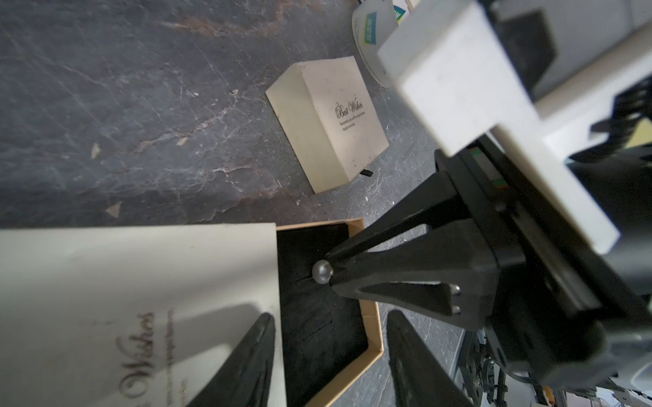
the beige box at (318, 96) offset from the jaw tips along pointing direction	10 cm.
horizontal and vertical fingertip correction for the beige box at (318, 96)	Left 1 cm, then up 8 cm.
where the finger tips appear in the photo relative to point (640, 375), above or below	Above.
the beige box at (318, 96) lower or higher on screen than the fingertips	Higher.
